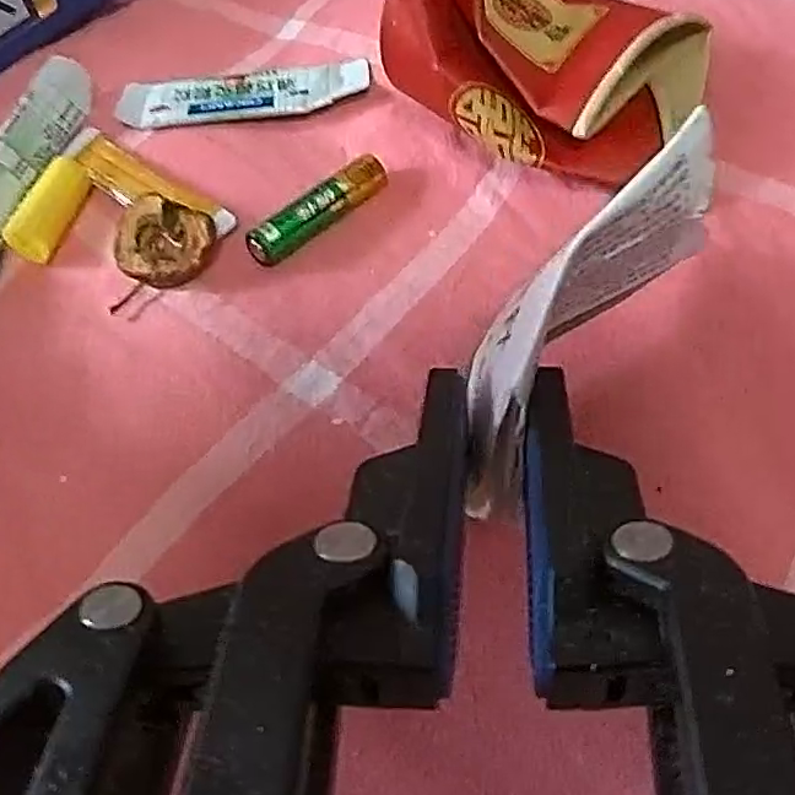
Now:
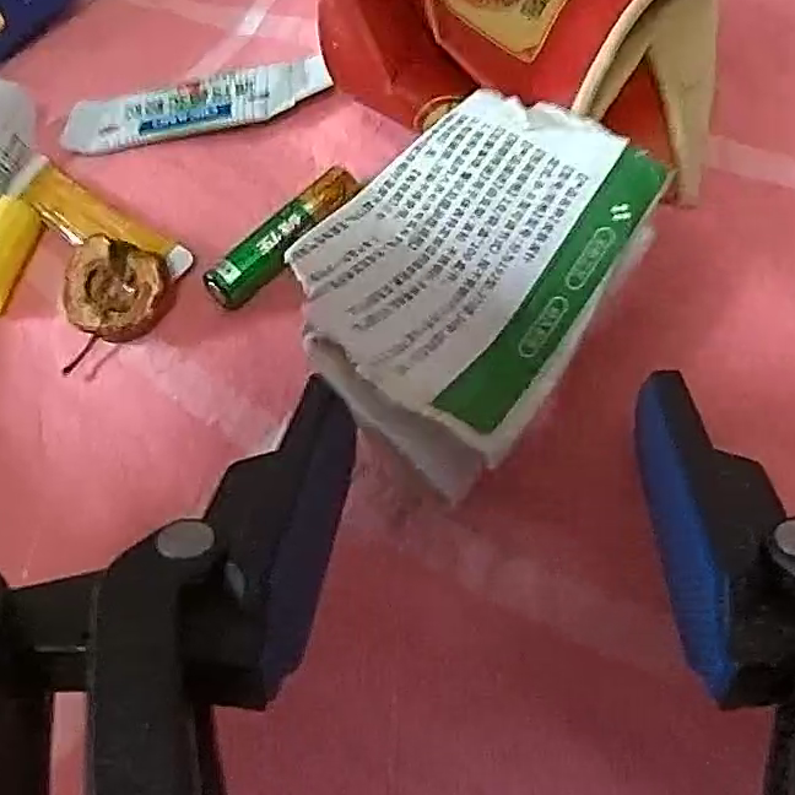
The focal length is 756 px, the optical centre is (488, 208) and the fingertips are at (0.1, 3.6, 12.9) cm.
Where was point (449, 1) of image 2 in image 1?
[490, 18]
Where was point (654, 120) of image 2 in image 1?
[653, 138]
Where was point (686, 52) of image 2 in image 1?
[681, 86]
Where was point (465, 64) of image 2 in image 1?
[506, 69]
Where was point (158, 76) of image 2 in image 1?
[205, 67]
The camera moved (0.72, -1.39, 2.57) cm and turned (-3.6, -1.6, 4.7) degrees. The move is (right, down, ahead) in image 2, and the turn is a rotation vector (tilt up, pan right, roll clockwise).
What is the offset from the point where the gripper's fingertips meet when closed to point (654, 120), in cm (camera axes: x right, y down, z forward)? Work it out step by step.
Same point in image 1: (653, 138)
Lens distortion: small
With the camera's turn undone = (653, 138) rotated by (3.6, 1.6, -4.7) degrees = (668, 75)
Parallax in y = 75 - 120 = -45 px
Pixels from centre = 75 - 208 = -133 px
Depth = (focal length * move down - pixels from centre * move ahead) / parallax = (756 * (-1.39) - (-133) * 2.57) / (-45) = (-1050.84 - (-341.81)) / (-45) = -709.03 / (-45) = 15.8 cm
Right of the camera = (x - centre x) * depth / focal length = (654 - 488) * 15.8 / 756 = 3.5 cm
Down from the camera = (y - centre y) * depth / focal length = (120 - 208) * 15.8 / 756 = -1.8 cm
Offset = (right, down, depth) - fingertips = (3.5, -1.8, 15.8) - (0.1, 3.6, 12.9) = (3.4, -5.4, 2.9) cm
Between the fingers? no
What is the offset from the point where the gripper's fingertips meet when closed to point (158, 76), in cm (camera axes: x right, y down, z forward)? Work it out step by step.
Same point in image 1: (205, 67)
Lens distortion: too large to triangulate
Depth: about 20.7 cm
Right of the camera: about -9.8 cm
Down from the camera: about -3.9 cm
Offset = (right, down, depth) - fingertips = (-9.8, -3.9, 20.7) - (0.1, 3.6, 12.9) = (-9.9, -7.5, 7.8) cm
Between the fingers? no
